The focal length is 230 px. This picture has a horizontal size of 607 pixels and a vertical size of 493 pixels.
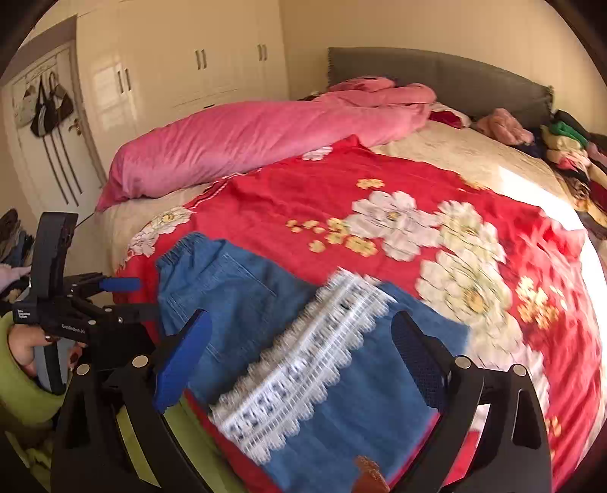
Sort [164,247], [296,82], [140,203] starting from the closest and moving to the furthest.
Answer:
[164,247] < [140,203] < [296,82]

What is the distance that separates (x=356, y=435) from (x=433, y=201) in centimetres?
40.3

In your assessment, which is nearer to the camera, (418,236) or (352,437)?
(352,437)

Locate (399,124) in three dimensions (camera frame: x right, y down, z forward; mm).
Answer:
(409, -517, 808)

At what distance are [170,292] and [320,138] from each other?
57.1 centimetres

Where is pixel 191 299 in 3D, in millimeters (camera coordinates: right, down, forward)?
(-131, 59, 250)

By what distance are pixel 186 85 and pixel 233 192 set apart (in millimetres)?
2032

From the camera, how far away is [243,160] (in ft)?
1.873

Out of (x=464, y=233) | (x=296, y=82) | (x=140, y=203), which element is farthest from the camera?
(x=296, y=82)

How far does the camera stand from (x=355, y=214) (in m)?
0.378

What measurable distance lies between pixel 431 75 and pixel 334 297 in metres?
2.095

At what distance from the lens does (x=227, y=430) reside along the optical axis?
0.492ft

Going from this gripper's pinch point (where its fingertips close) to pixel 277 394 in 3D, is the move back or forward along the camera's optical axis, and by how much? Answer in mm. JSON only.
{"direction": "forward", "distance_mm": 46}

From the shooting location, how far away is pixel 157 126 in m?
1.637

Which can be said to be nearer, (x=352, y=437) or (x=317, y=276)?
(x=352, y=437)

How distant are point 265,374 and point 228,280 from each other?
0.429 feet

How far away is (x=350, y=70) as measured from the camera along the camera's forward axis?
1698 mm

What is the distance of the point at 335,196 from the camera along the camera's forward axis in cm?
41.7

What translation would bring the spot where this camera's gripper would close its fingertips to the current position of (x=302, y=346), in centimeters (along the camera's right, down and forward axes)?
(0.0, 5.3, 7.1)

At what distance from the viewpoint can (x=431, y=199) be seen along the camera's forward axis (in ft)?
1.280

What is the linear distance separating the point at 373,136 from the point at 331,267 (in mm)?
611

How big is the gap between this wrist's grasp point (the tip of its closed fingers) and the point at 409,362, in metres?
0.065

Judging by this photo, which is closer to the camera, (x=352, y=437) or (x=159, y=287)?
(x=352, y=437)

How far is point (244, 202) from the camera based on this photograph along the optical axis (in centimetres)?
46.5

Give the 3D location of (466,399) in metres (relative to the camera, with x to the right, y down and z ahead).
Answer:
(0.051, 0.046, 0.046)

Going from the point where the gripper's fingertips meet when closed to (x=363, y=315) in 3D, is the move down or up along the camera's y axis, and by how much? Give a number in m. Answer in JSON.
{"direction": "down", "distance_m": 0.026}

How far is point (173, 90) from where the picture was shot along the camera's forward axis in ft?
5.051
